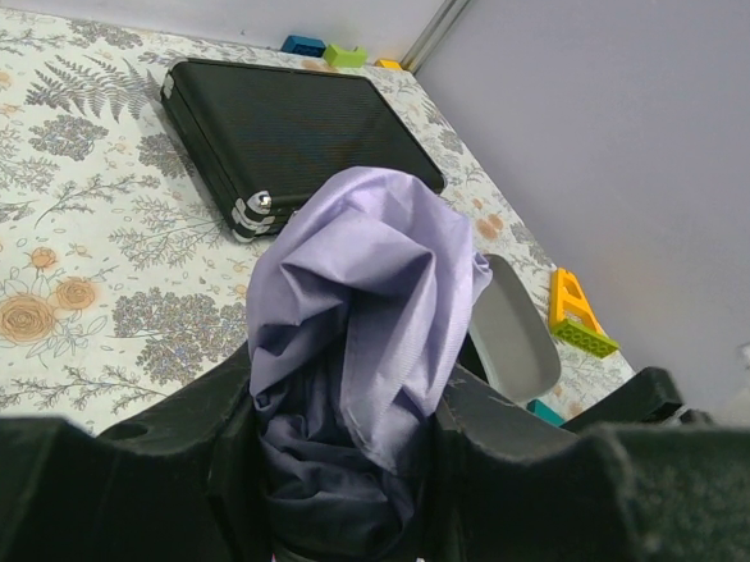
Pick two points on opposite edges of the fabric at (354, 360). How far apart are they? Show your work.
True span ≈ 3.4 cm
Endpoints: (249, 326), (442, 389)
Span in pixels = √((442 − 249)² + (389 − 326)²) = 203 px
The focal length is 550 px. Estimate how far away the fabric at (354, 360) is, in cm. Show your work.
Depth = focal length × true span / span in pixels = 550 × 3.4 / 203 = 9.2 cm
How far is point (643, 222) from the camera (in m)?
0.792
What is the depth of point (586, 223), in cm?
84.9
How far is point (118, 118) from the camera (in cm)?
55.7
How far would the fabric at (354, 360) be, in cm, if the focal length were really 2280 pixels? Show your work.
Depth = focal length × true span / span in pixels = 2280 × 3.4 / 203 = 38.2 cm
